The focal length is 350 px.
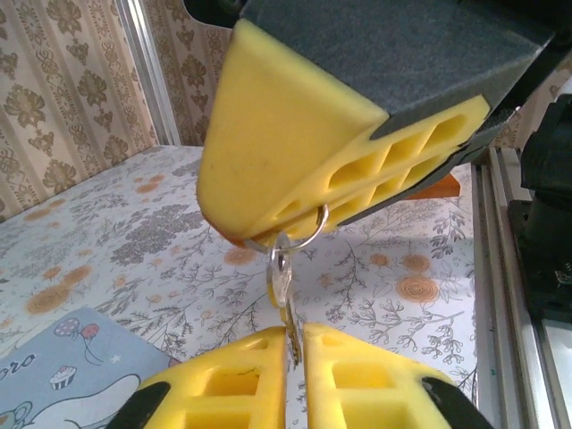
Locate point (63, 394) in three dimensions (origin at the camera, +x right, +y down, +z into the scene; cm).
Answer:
(-12.8, 10.2, 19.5)

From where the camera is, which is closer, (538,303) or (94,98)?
(538,303)

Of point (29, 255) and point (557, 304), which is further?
point (29, 255)

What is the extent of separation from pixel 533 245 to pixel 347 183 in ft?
1.204

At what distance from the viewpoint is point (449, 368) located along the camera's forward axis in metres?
0.265

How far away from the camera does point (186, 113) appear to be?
2.789 ft

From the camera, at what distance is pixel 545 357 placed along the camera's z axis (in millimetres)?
266

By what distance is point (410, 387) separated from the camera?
0.203 feet

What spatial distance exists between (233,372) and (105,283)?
390 millimetres

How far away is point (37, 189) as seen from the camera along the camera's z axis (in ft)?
2.074

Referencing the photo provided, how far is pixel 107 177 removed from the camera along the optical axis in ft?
2.311

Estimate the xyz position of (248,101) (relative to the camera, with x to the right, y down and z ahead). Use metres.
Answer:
(-0.008, -0.021, 0.064)

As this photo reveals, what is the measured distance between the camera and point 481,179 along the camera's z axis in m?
0.530

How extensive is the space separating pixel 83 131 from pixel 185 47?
11.06 inches

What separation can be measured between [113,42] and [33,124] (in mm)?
259

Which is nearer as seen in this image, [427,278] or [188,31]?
[427,278]

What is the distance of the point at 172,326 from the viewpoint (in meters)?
0.333
